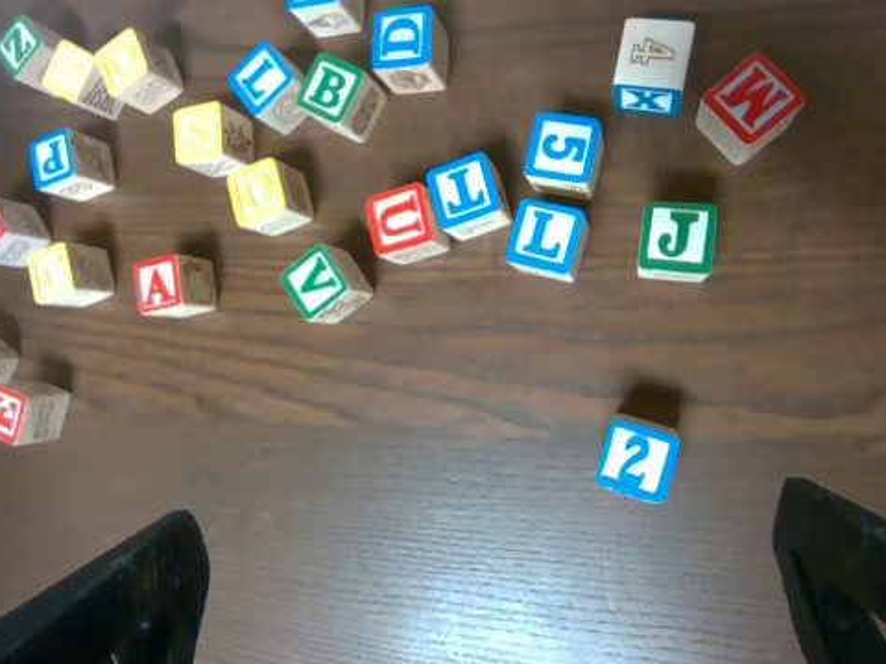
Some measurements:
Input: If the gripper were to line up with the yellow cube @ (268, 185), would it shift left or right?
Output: Should be left.
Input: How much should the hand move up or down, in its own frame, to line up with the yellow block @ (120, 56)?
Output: Move 7.2cm up.
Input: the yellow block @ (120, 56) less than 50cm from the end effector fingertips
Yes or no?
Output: Yes.
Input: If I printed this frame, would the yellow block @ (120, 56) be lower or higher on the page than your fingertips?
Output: In the frame, the yellow block @ (120, 56) appears higher than the fingertips.
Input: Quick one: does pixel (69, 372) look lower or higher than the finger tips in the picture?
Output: Pixel (69, 372) is higher in the picture.
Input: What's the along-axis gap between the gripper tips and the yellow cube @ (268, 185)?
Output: 23.9cm or so.
